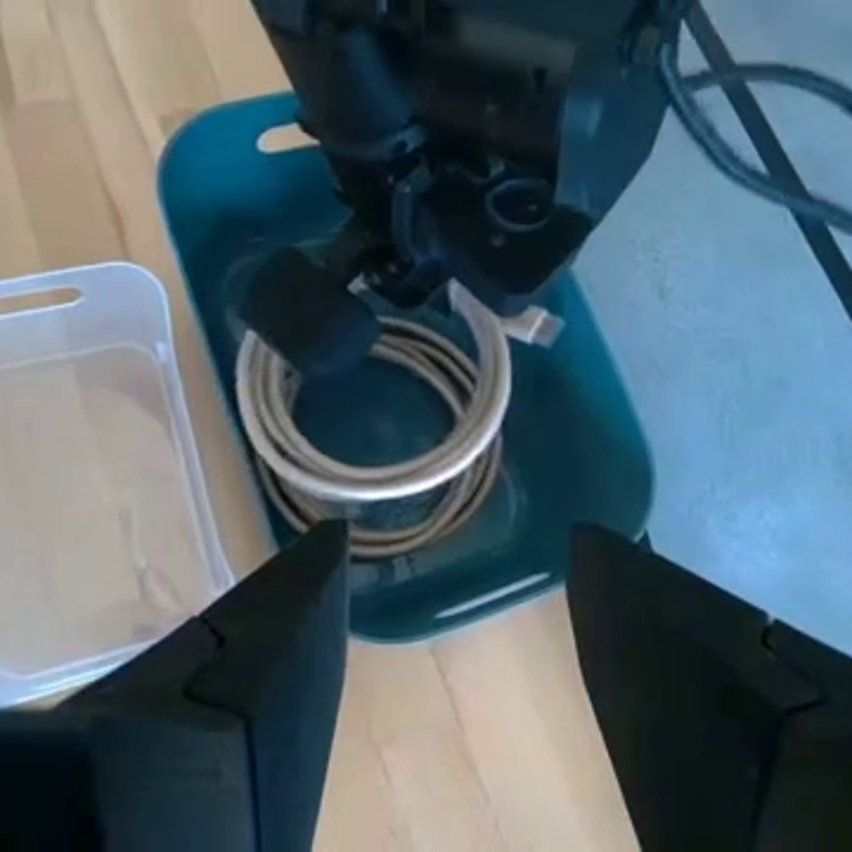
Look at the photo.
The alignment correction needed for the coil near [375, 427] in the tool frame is 2 centimetres to the left and 11 centimetres down.
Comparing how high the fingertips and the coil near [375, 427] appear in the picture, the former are lower.
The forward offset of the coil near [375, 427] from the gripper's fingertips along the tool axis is 34 centimetres.
